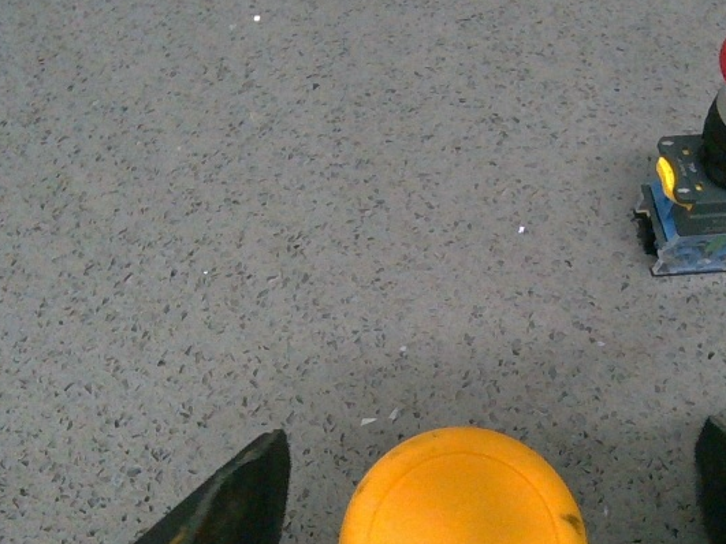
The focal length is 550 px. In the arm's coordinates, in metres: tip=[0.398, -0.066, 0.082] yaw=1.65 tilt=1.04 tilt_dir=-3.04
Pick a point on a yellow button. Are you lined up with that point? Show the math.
Yellow button: at (464, 543)
Where the gripper would land if it went straight down: (480, 442)
Gap right in the picture ≈ -0.005 m
Gap up in the picture ≈ -0.020 m
Picture right, in the arm's axes = (cos(yaw), sin(yaw)) = (cos(1.65), sin(1.65)) = (-0.079, 0.997)
Picture up, in the arm's axes = (-sin(yaw), cos(yaw)) = (-0.997, -0.079)
Move = gap right × picture right + gap up × picture up = -0.005 × (-0.079, 0.997) + (-0.020) × (-0.997, -0.079) = (0.020, -0.003) m
Target = tip + move = (0.398, -0.066) + (0.020, -0.003) = (0.418, -0.069) m
Length of the move = √(0.020² + (-0.003)²) = 0.02022 m
Lined up (within 0.02 m)? 0.02022 ≥ 0.02, so no
